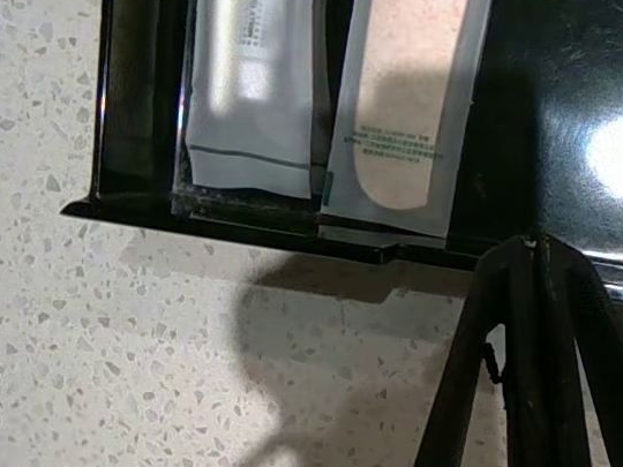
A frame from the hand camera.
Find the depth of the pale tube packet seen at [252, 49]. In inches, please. The pale tube packet seen at [252, 49] sits about 9.0 inches away.
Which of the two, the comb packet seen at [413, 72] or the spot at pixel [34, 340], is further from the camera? The spot at pixel [34, 340] is further away.
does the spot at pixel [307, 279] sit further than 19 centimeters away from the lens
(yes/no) yes
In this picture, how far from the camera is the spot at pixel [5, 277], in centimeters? The depth is 27.5 centimeters.
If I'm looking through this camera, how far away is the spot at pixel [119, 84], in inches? Around 8.6 inches.
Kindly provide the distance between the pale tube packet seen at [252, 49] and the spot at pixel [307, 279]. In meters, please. Straight line: 0.071 meters.
